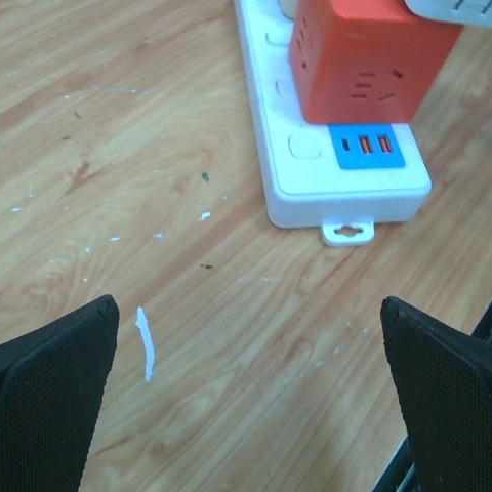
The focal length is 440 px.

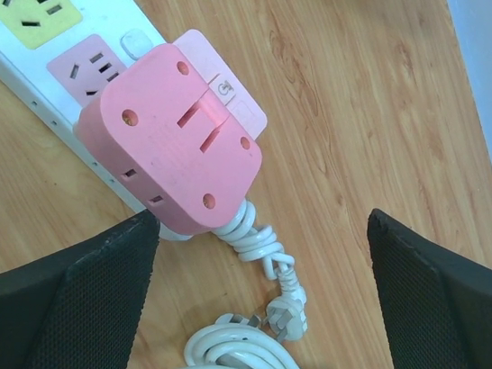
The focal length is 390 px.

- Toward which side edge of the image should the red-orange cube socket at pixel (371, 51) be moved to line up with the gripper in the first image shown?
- left
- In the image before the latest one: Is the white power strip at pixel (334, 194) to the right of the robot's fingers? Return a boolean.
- true
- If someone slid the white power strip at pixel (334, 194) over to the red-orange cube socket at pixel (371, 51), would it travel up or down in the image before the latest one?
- up
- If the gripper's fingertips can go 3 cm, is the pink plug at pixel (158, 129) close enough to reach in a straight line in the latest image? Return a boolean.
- false
